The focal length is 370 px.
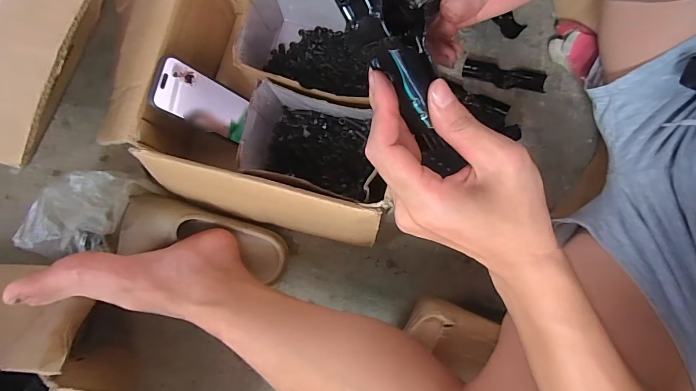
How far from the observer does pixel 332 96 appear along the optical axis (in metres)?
0.465

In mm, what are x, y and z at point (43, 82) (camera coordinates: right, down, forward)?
(-344, -129, 424)

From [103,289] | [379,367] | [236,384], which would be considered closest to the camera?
[379,367]

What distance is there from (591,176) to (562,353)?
416 mm

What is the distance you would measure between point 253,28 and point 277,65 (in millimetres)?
61

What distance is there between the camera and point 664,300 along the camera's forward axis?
0.339 metres

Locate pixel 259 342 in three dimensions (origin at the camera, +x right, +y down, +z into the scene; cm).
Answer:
(-9.2, 15.3, 39.3)

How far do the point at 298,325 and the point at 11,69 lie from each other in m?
0.446

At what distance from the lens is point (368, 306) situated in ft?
1.737

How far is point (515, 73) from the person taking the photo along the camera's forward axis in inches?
22.27

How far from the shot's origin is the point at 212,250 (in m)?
0.469

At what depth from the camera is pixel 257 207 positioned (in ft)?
1.573

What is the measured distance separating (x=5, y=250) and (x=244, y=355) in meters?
0.420

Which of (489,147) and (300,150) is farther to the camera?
(300,150)

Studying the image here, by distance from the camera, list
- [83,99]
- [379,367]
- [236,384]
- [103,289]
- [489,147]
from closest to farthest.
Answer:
1. [489,147]
2. [379,367]
3. [103,289]
4. [236,384]
5. [83,99]

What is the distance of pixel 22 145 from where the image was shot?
42.4cm

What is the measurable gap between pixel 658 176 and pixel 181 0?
1.990 feet

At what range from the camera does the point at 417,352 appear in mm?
375

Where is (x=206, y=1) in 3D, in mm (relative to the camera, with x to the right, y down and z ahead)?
(-199, -275, 514)

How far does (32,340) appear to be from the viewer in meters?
0.423

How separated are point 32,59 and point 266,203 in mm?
308

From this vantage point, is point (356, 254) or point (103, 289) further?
point (356, 254)

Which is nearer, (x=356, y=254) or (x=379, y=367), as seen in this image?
(x=379, y=367)
